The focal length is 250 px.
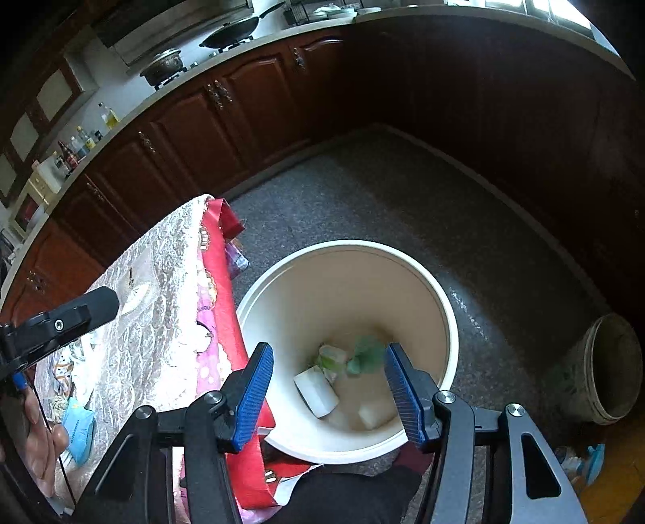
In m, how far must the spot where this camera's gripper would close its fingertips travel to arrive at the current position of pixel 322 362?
0.369

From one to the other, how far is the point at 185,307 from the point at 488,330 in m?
0.775

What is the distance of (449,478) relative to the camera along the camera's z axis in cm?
4.0

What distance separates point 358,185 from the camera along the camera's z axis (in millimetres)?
1118

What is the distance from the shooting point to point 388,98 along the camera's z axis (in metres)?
1.053

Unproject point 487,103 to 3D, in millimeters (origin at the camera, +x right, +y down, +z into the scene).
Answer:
(590, -663, 569)

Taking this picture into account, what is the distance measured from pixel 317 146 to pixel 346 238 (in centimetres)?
73.0

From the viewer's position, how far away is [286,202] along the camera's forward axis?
1.193 m

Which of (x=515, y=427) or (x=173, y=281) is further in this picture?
(x=173, y=281)

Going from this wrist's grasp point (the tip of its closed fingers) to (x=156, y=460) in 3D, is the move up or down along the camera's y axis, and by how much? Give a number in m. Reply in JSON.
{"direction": "down", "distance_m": 0.019}

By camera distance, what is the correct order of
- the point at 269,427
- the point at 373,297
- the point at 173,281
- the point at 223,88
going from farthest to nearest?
the point at 223,88, the point at 373,297, the point at 173,281, the point at 269,427

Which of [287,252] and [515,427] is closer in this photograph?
[515,427]

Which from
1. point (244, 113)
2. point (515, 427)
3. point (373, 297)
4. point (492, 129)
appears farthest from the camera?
point (244, 113)

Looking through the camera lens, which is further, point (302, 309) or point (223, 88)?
point (223, 88)

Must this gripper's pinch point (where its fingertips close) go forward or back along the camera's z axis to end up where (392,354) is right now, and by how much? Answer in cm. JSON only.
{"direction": "back", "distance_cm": 1.9}

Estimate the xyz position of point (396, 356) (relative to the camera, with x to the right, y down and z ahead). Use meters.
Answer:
(0.033, 0.032, 0.108)

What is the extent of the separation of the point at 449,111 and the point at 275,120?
0.864 meters

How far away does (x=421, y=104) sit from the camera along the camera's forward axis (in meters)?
0.896

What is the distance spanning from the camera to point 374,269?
34.1 cm

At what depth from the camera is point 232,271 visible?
535mm

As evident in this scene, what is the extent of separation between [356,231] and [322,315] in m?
0.618

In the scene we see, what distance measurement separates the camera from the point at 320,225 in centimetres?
104.3

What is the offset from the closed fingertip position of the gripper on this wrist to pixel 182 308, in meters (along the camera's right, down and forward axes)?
(-0.145, -0.013, 0.094)

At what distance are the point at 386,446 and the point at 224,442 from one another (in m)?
0.198

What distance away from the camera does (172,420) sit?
0.064 meters

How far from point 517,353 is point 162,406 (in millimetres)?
836

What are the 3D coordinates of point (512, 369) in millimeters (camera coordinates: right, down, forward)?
(555, 247, 554)
